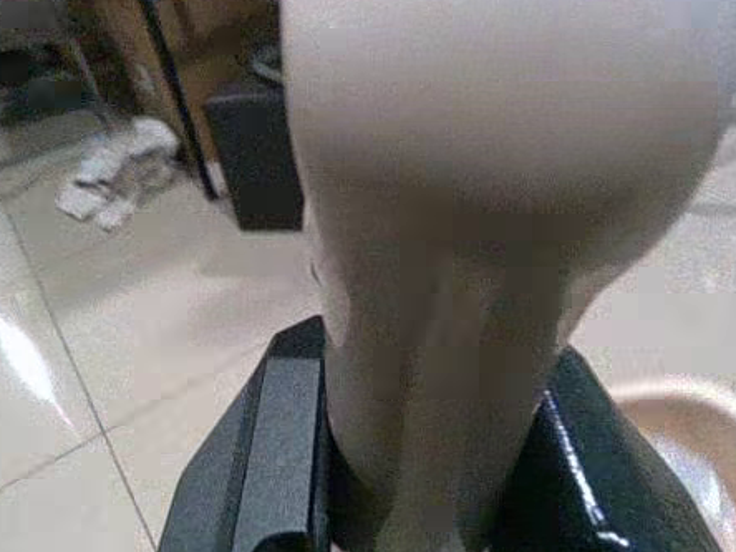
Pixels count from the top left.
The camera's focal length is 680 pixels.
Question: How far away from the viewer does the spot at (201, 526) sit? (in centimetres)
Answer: 6.0

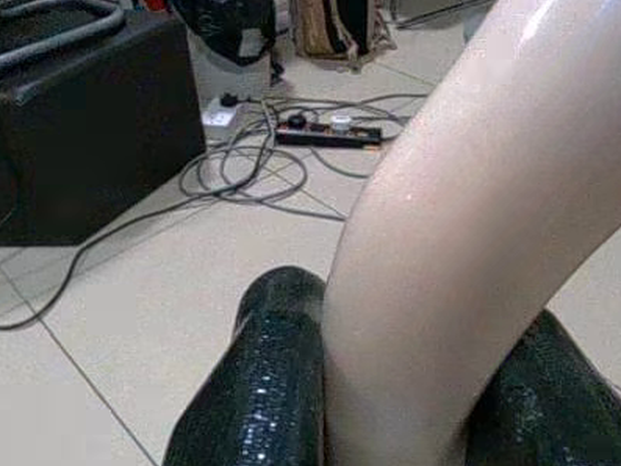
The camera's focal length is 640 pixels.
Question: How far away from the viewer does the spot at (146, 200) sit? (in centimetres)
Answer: 118.2

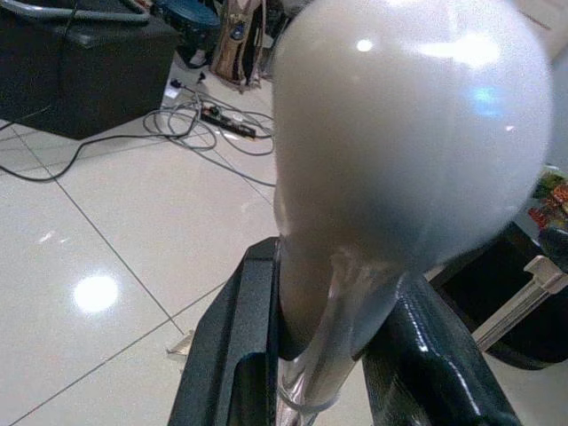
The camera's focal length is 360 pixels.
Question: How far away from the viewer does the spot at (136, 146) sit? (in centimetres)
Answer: 107.4

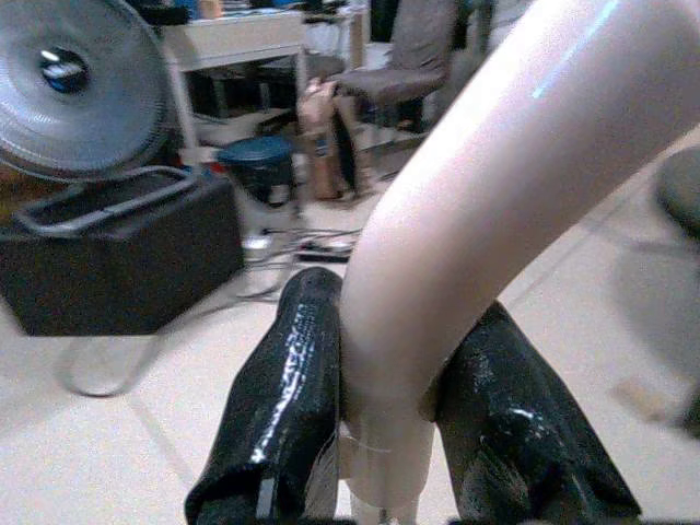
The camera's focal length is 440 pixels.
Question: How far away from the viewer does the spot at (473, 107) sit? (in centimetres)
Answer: 5.8

